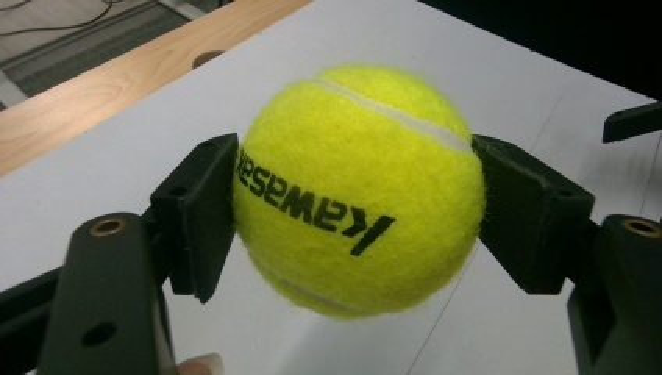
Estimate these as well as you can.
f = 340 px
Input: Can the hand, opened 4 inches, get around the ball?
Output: Yes.
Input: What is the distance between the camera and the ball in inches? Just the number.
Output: 3
